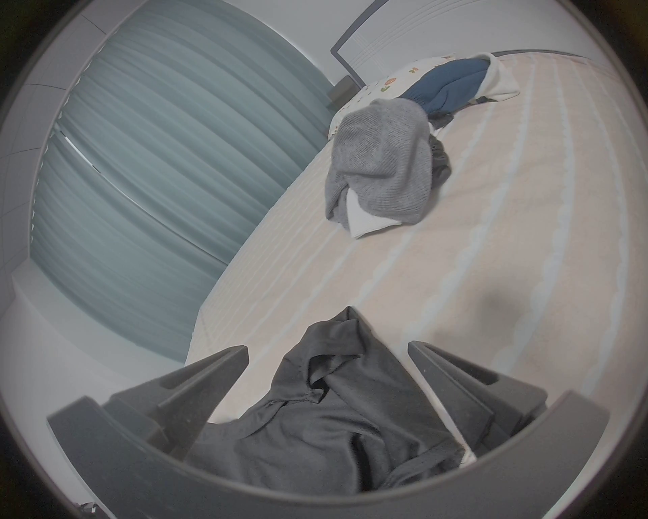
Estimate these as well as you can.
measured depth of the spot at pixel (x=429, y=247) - 7 in
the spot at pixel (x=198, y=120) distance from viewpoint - 33 in
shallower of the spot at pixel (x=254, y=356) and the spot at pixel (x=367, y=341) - the spot at pixel (x=367, y=341)
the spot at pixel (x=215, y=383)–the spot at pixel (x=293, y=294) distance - 10 in
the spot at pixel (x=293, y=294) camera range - 12 in
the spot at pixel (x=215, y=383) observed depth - 2 in
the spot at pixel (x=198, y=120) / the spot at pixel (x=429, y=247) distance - 60 in
